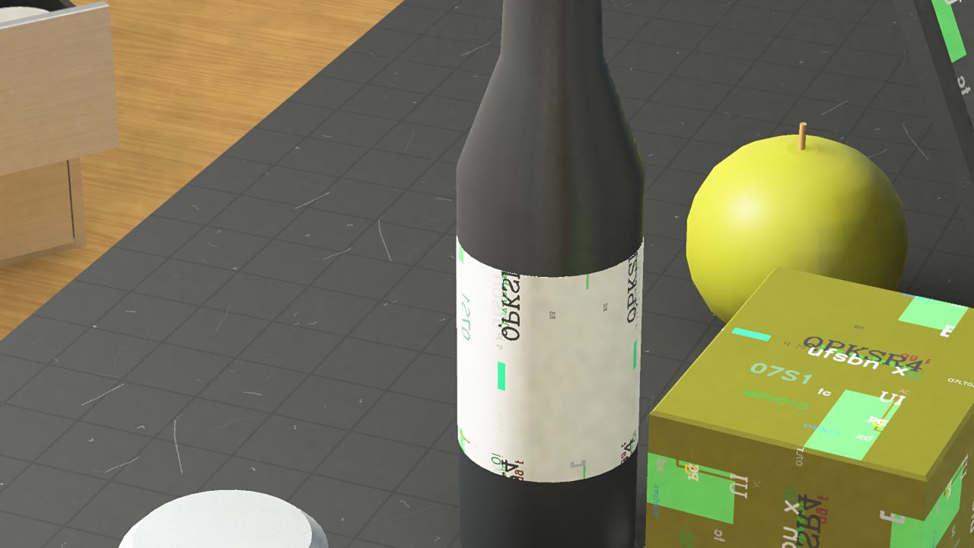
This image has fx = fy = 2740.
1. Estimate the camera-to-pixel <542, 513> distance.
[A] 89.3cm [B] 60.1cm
A
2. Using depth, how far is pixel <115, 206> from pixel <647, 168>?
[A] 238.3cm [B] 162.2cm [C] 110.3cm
B
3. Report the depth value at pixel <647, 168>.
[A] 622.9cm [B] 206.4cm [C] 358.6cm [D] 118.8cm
D
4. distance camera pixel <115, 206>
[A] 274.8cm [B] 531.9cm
A
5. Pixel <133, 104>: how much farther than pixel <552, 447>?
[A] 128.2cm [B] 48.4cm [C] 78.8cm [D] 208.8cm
D
